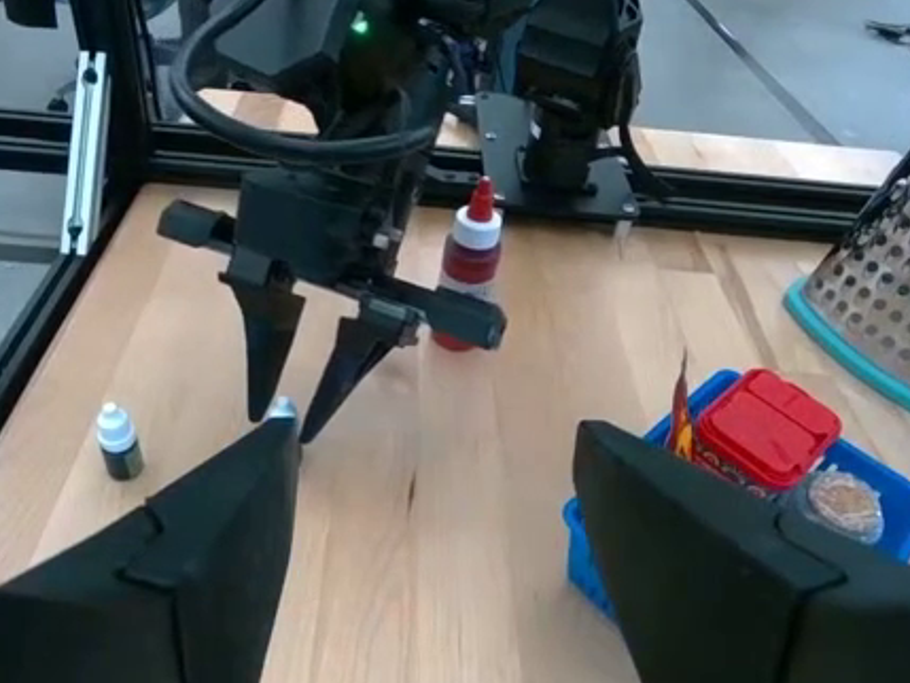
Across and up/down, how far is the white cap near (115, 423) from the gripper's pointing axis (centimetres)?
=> Shift 14.3 centimetres left and 10.8 centimetres down.
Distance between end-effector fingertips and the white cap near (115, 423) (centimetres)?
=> Distance is 27.8 centimetres.
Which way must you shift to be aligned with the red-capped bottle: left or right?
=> Right for the red-capped bottle.
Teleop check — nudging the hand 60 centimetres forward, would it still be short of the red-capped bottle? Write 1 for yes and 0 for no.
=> 0
